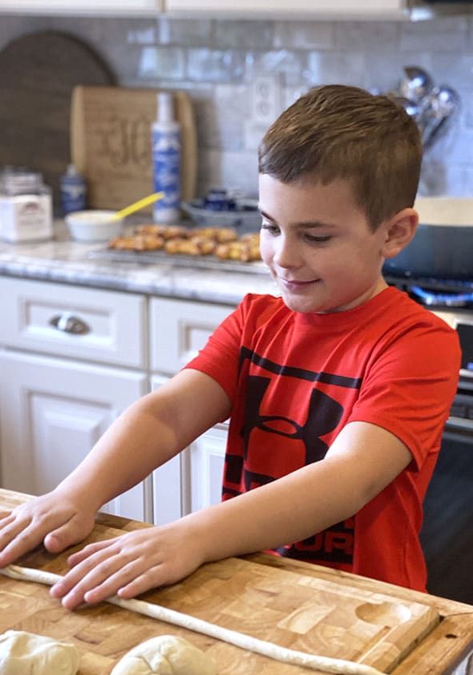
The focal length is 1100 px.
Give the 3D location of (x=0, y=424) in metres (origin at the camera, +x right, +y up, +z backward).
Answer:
(-0.54, -0.20, -2.51)

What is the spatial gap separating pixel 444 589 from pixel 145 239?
0.96 m

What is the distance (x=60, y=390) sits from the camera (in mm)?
2379

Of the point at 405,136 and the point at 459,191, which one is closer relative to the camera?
the point at 405,136

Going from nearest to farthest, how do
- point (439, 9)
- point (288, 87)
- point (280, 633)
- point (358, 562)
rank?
point (280, 633)
point (358, 562)
point (439, 9)
point (288, 87)

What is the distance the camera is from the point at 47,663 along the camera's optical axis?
2.46 ft

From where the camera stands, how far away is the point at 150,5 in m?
2.37

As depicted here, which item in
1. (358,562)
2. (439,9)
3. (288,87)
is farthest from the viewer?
(288,87)

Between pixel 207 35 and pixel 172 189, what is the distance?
40 cm

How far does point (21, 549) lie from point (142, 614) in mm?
153

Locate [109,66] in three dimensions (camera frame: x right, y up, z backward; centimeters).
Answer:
(-33, 70, -286)

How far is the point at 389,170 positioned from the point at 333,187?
73 millimetres

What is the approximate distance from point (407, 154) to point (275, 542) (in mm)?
436

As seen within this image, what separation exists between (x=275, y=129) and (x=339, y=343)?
248 mm

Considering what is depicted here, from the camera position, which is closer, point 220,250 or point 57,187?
point 220,250

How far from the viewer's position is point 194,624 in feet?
2.74

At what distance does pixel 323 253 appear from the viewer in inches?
44.5

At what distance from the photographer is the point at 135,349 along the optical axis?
224 centimetres

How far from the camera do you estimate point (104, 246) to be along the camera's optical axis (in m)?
2.49

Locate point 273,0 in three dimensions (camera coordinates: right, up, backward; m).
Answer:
(0.08, 0.68, -2.23)

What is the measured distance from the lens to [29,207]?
2.51m

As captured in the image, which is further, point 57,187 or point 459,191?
point 57,187

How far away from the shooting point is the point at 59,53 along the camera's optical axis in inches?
114
